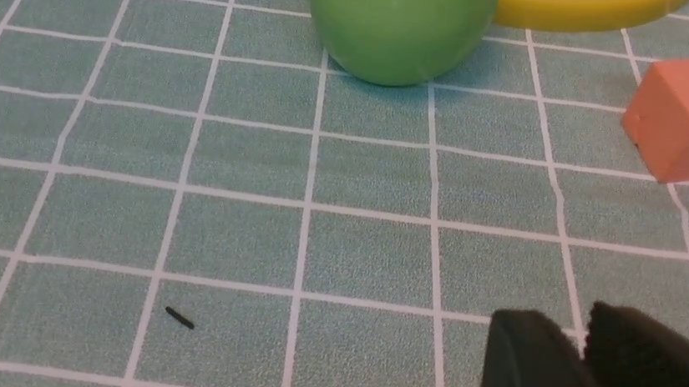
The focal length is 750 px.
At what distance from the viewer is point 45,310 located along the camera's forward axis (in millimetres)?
232

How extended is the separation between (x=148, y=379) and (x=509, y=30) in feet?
0.793

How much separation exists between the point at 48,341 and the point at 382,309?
0.107 m

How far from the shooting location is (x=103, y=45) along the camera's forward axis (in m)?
0.319

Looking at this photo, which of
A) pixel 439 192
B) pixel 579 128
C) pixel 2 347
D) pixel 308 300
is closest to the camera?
pixel 2 347

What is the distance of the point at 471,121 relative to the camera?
323mm

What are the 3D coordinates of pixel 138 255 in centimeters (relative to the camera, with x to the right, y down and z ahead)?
(-7.0, 2.1, 25.1)

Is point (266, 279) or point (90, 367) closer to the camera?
point (90, 367)

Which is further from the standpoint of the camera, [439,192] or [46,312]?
[439,192]

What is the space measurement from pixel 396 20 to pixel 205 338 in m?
0.138

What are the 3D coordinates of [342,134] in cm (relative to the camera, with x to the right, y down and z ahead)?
(-0.1, -2.4, 30.6)

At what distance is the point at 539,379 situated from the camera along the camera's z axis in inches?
3.86

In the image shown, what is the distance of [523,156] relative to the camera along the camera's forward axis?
12.38 inches

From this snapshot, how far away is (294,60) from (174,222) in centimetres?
10.5

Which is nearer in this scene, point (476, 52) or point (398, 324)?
point (398, 324)

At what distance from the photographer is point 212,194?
274 millimetres

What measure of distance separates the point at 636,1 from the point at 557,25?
3.9 centimetres

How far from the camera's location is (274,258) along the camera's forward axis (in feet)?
0.853

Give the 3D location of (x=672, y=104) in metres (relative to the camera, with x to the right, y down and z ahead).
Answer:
(0.126, -0.035, 0.304)

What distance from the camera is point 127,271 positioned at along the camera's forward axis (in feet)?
0.810

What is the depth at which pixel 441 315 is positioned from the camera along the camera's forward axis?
0.257 metres

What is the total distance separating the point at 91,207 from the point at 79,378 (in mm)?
66

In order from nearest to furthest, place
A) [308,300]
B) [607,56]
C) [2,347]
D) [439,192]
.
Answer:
[2,347]
[308,300]
[439,192]
[607,56]
